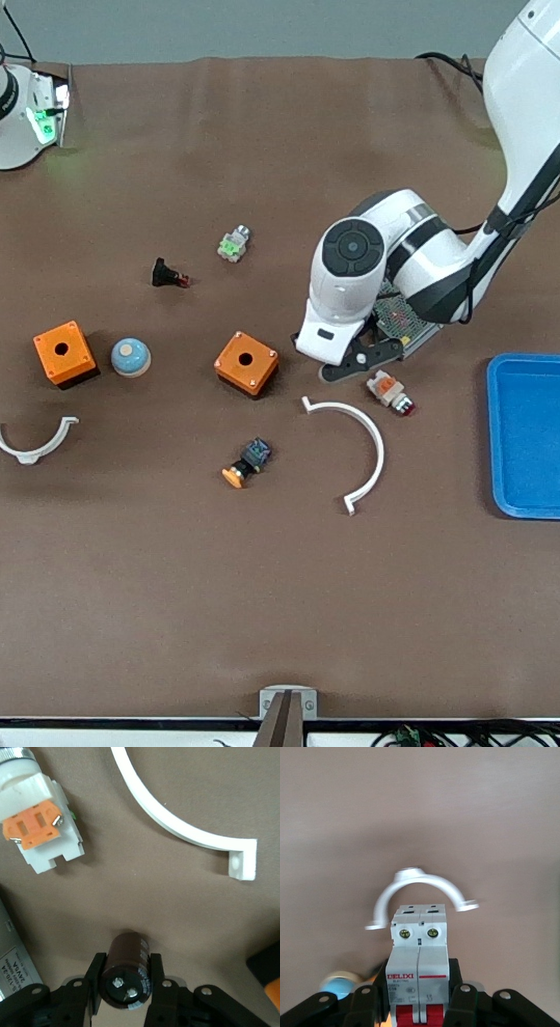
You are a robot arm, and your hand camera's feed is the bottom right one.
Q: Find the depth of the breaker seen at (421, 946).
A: Close to 14.4 centimeters.
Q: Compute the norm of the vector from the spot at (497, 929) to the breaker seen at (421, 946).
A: Around 21.6 centimeters, point to point.
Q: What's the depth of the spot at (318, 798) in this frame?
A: Somewhere near 29.2 centimeters.
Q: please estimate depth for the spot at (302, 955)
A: I'd estimate 37.1 centimeters.
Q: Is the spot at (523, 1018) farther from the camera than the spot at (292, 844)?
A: No
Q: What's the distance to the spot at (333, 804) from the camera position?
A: Approximately 29.3 centimeters.
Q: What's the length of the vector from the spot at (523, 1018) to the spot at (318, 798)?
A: About 31.2 centimeters.
